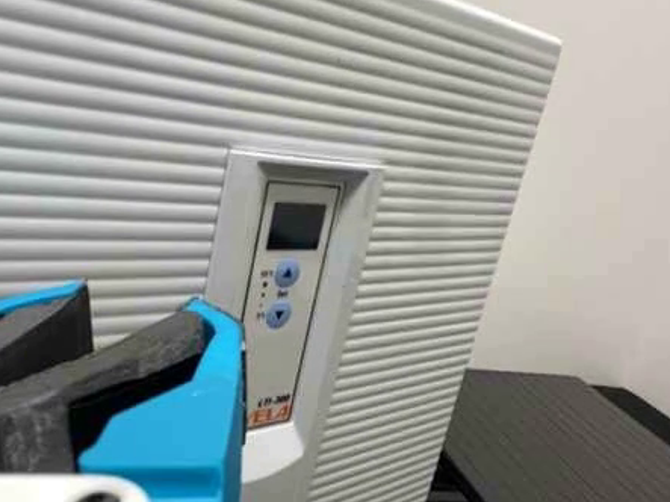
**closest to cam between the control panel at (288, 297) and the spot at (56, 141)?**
the spot at (56, 141)

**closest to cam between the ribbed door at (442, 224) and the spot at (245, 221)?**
the spot at (245, 221)

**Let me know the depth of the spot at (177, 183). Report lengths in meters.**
0.233 meters

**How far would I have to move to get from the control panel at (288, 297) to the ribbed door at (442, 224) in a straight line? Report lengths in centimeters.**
9.2 centimeters

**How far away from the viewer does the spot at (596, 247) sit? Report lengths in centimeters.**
89.3 centimeters

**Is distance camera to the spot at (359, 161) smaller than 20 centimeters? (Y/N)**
N

